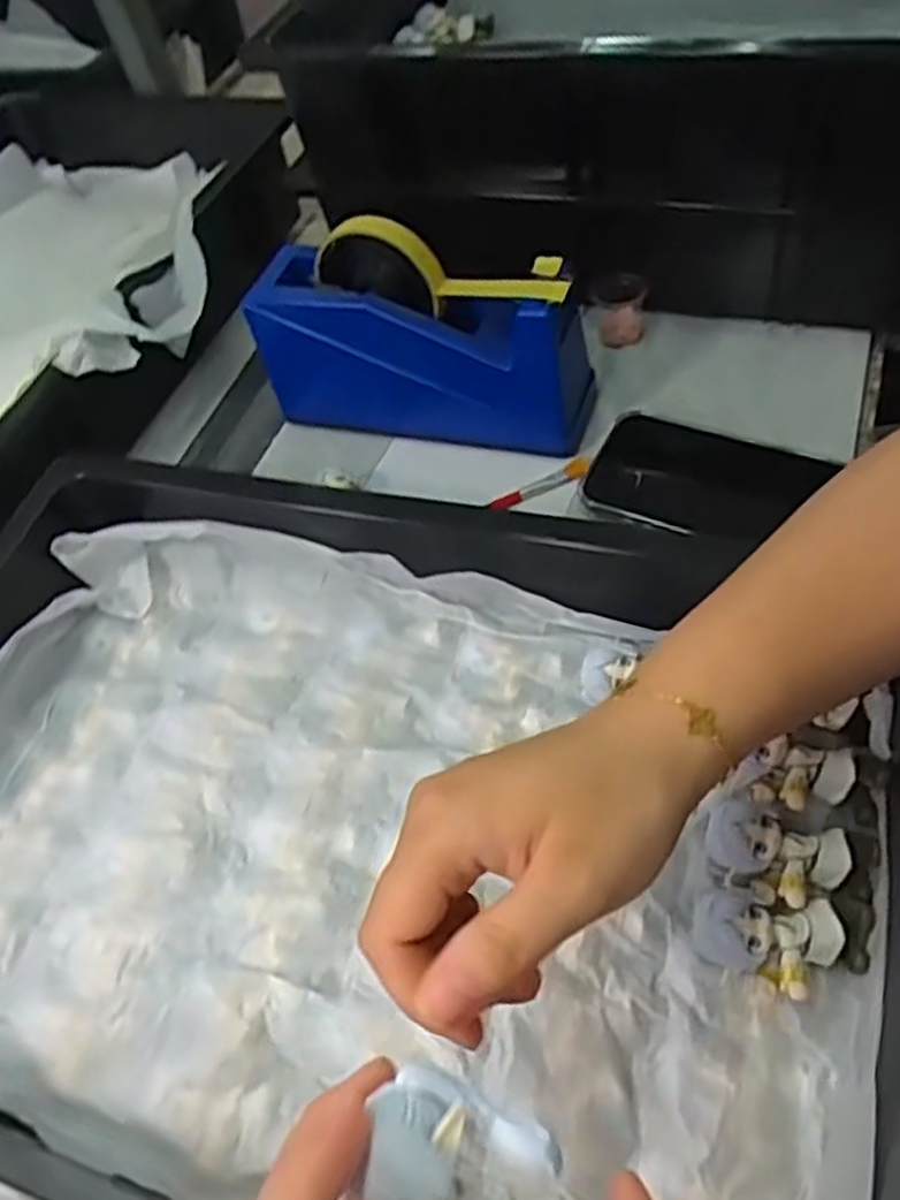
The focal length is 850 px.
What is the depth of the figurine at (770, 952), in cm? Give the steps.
Edge pixels: (692, 939), (848, 939)
Actual size ≈ 5.6 cm
Size in the image = 848 - 692 = 156 px
Depth = focal length · actual size / size in the image = 850 · 5.6 / 156 = 30.5 cm
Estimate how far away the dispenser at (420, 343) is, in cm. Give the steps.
Edge pixels: (244, 308), (588, 352)
Actual size ≈ 21.4 cm
Size in the image = √((588 - 244)² + (352 - 308)²) = 347 px
Depth = focal length · actual size / size in the image = 850 · 21.4 / 347 = 52.4 cm
